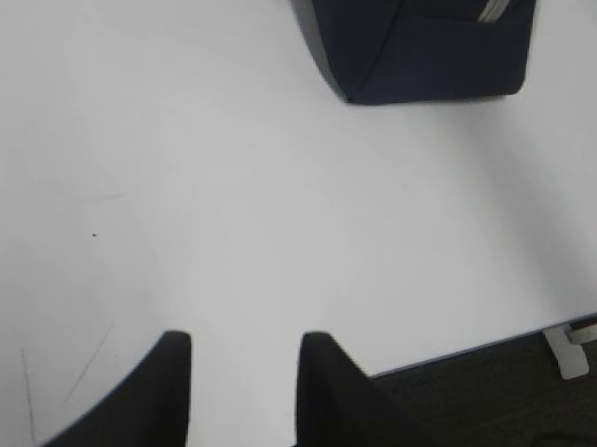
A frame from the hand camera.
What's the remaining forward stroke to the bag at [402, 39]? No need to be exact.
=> 12 in
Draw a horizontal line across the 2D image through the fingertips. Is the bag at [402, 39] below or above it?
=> above
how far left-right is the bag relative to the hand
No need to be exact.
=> right: 4 in
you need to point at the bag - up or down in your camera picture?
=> up
